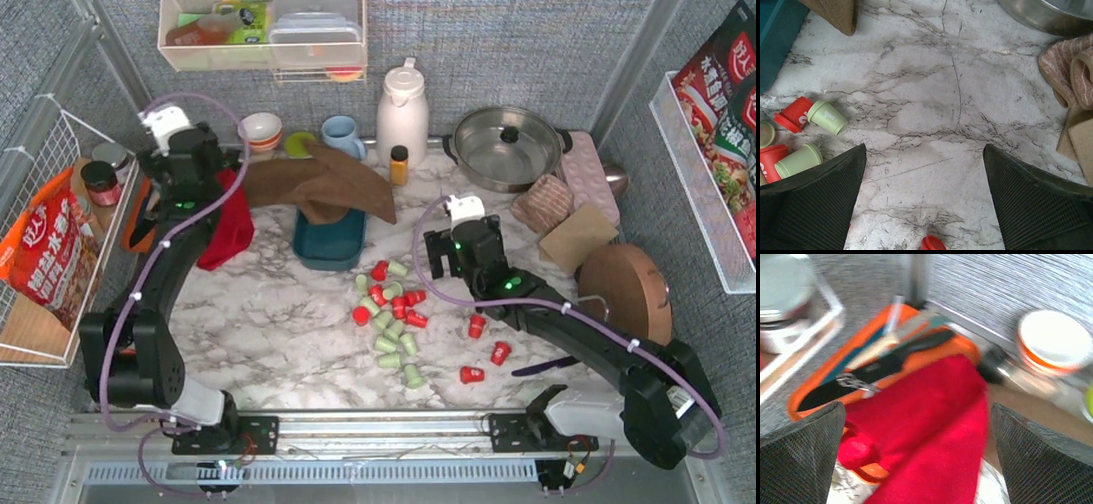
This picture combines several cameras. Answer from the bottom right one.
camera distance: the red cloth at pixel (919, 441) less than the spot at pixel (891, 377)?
Yep
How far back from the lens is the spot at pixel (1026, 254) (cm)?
~41.8 cm
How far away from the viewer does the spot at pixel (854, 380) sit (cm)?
~44.9 cm
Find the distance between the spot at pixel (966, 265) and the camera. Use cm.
~48.8 cm
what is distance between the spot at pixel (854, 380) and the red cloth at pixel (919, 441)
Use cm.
~16.8 cm
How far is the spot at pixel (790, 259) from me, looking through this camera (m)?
~0.200 m
